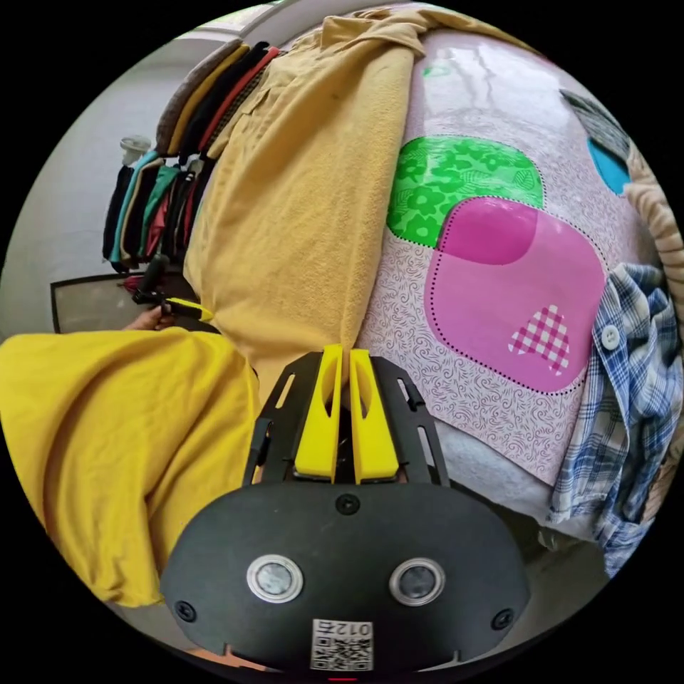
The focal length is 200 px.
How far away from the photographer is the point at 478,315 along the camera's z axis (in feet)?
0.271

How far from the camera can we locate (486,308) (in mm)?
80

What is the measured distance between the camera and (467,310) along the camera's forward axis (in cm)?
8.6
